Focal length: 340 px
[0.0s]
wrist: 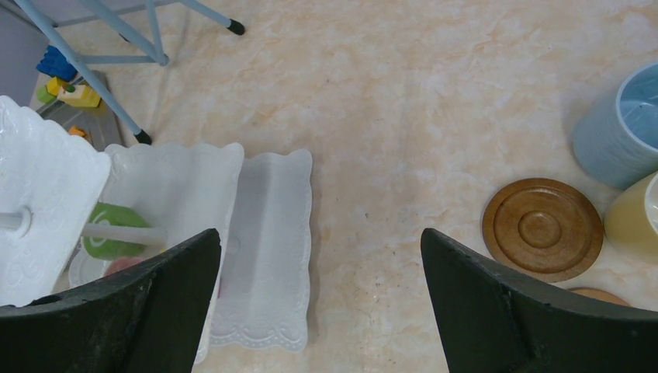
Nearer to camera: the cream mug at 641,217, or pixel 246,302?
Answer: The cream mug at 641,217, I think.
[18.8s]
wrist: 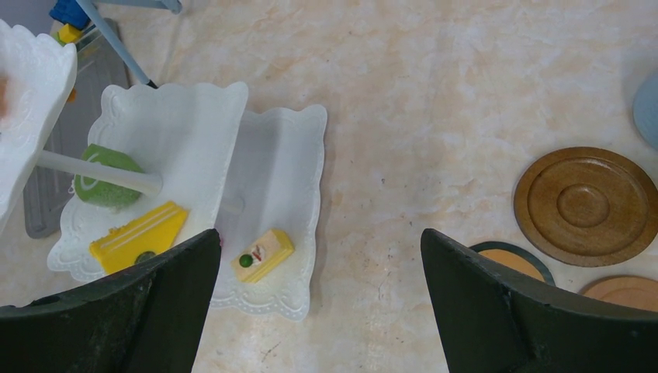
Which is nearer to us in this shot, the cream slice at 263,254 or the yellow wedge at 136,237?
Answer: The closer one is the yellow wedge.
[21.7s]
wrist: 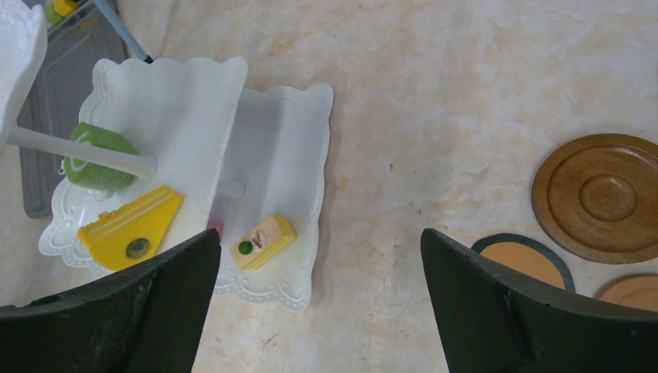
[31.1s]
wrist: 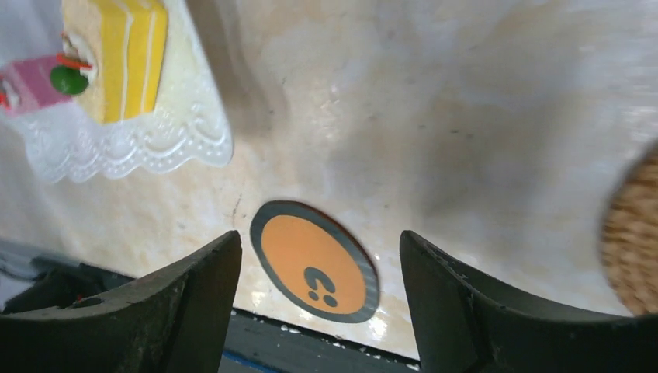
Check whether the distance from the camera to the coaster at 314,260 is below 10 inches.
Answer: yes
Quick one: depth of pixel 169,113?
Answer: Maybe 7.5 inches.
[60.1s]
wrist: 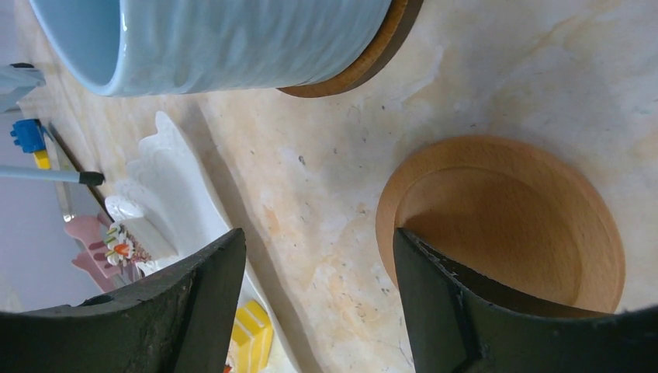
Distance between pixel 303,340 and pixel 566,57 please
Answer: Around 8.9 inches.
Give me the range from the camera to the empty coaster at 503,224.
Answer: About 4.7 inches from the camera.
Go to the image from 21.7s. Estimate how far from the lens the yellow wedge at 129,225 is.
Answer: It's about 10.0 inches away.
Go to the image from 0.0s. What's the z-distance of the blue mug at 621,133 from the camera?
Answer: Close to 11.3 inches.
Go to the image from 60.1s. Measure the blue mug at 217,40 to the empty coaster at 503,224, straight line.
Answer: My estimate is 4.3 inches.
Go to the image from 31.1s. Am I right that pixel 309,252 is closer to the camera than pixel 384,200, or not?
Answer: no
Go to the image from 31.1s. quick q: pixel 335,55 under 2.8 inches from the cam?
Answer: no
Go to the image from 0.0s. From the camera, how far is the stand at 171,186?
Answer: 13.9 inches or so.
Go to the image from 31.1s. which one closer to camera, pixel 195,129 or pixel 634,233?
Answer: That would be pixel 634,233.
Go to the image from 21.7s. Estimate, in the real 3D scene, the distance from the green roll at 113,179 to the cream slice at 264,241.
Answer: Just about 5.8 inches.
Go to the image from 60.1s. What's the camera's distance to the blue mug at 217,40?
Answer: Depth: 3.2 inches.
